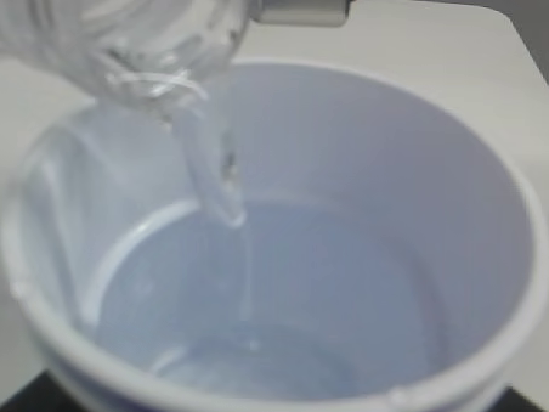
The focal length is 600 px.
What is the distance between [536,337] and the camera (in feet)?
0.945

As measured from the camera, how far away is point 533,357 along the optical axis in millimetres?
278

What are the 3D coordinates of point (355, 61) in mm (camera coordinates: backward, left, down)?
(-493, -66, -119)

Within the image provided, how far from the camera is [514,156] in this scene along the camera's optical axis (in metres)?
0.404

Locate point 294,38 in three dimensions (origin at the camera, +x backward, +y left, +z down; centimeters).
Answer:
(-51.8, -1.7, -14.5)

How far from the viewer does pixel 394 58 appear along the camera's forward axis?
1.650ft

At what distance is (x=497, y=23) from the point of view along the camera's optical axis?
579mm

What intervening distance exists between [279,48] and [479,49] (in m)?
0.175

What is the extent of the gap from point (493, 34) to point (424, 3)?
0.273 feet

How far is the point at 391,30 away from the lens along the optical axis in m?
0.546

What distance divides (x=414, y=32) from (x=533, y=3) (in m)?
0.163

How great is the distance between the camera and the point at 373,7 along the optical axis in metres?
0.586

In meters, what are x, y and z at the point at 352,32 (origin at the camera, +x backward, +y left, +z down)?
(-0.537, -0.070, -0.155)

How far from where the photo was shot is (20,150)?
1.189 ft

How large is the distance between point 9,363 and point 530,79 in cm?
43.3

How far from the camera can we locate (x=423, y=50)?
52.0cm
